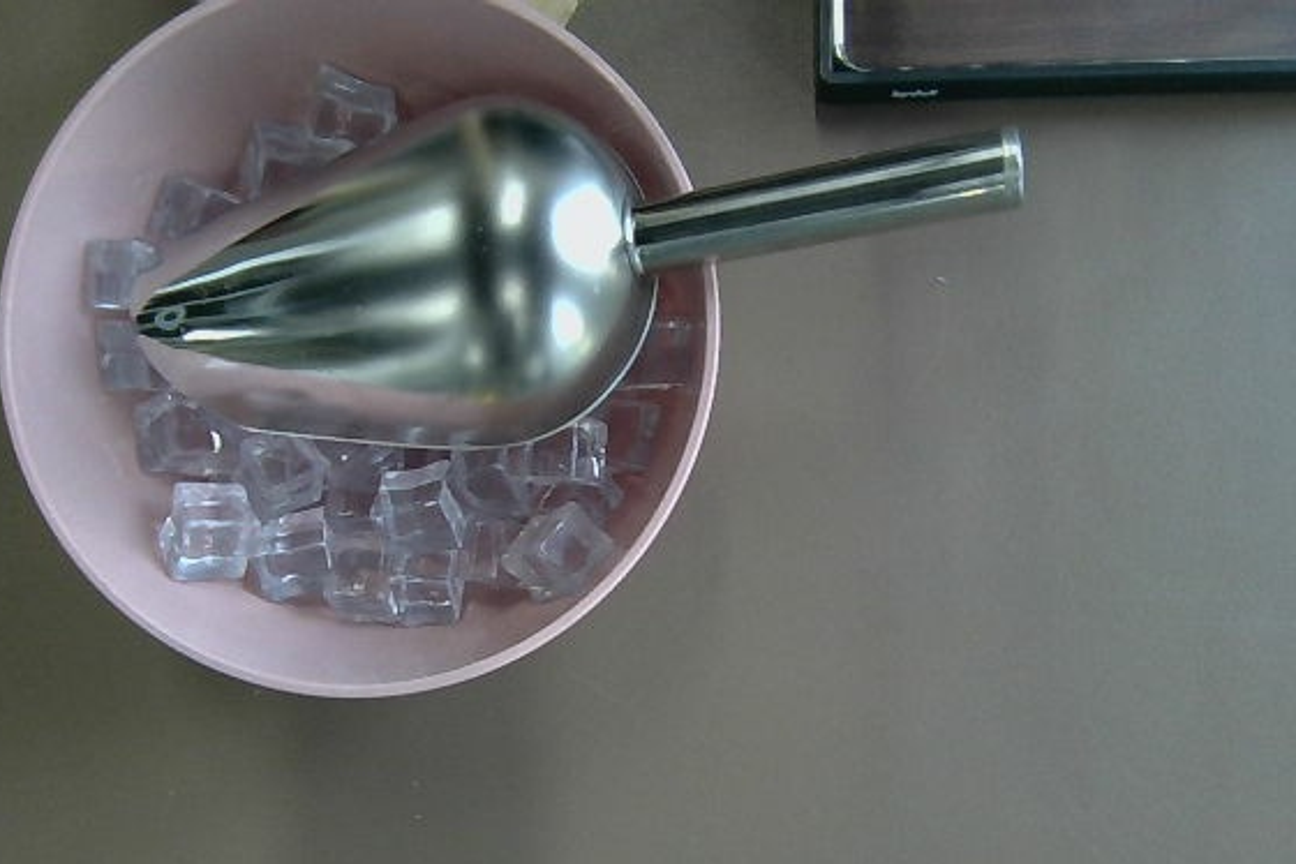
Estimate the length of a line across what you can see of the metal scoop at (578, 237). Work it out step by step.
Real size ≈ 7.1 cm
Endpoints: (514, 103), (634, 353)
Size in the image = √((634 - 514)² + (353 - 103)²) = 277 px
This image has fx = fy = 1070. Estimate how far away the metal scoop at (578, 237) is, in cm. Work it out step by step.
Depth = focal length × real size / size in the image = 1070 × 7.1 / 277 = 27.4 cm
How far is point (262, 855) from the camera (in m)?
0.39
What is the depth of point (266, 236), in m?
0.29
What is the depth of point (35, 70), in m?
0.40
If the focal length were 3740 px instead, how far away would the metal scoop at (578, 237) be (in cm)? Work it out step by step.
Depth = focal length × real size / size in the image = 3740 × 7.1 / 277 = 95.9 cm
